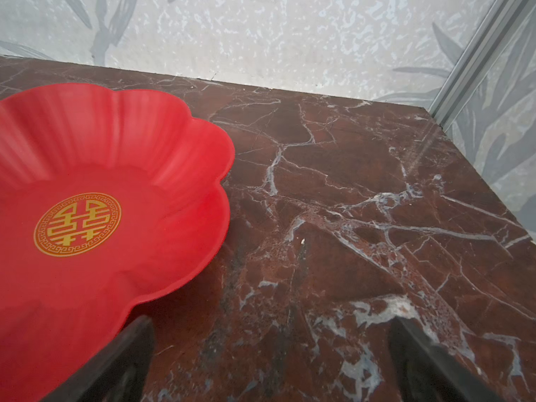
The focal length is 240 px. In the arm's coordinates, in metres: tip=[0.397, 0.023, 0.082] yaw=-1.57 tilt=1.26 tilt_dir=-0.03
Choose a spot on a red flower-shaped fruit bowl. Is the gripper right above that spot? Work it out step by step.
Red flower-shaped fruit bowl: at (84, 209)
Going straight down, the gripper lands at: (252, 372)
Error right in the image ≈ -0.147 m
Error up in the image ≈ 0.104 m
Image right, in the arm's axes = (cos(yaw), sin(yaw)) = (cos(-1.57), sin(-1.57)) = (0.001, -1.000)
Image up, in the arm's axes = (-sin(yaw), cos(yaw)) = (1.000, 0.001)
Move = error right × image right + error up × image up = -0.147 × (0.001, -1.000) + 0.104 × (1.000, 0.001) = (0.104, 0.147) m
New position = tip + move = (0.397, 0.023) + (0.104, 0.147) = (0.501, 0.170) m
Distance to move = √(0.104² + 0.147²) = 0.180 m
Lined up (within 0.02 m)? 0.180 ≥ 0.02, so no
